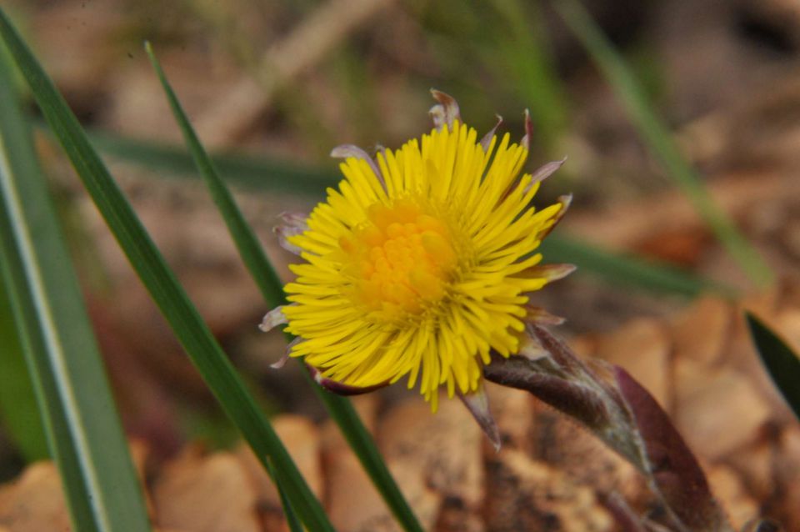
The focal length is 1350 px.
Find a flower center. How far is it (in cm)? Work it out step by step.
Location: (399, 260)
Edge pixels: (385, 319), (412, 201)
Apparent size = √((412 − 385)² + (319 − 201)²) = 121 px
Physical size ≈ 1.0 cm
Distance from the camera = focal length × physical size / apparent size = 1350 × 1.0 / 121 = 11.2 cm
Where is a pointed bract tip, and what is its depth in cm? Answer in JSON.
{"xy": [341, 386], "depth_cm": 10.8}
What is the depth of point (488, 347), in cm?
10.7
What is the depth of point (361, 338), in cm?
11.5
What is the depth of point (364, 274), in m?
0.114
